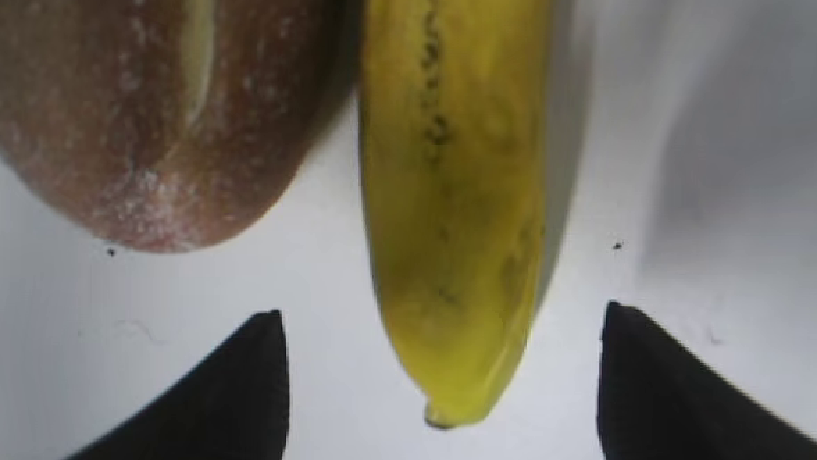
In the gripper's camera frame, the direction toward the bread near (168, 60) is up.
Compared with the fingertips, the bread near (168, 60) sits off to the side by four centimetres left.
